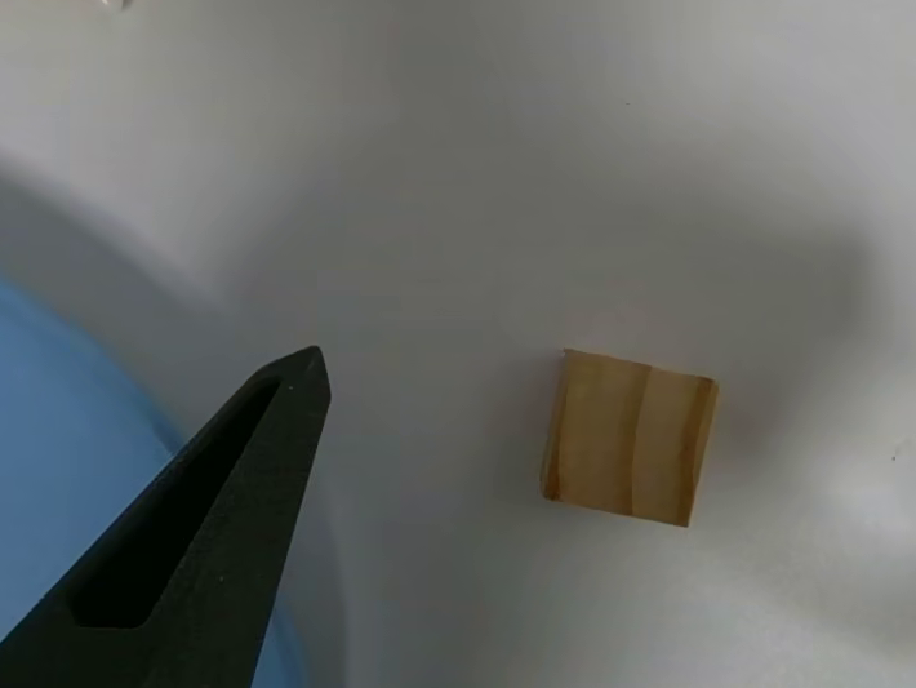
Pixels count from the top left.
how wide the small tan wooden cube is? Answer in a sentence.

The real-world width of the small tan wooden cube is close to 25 mm.

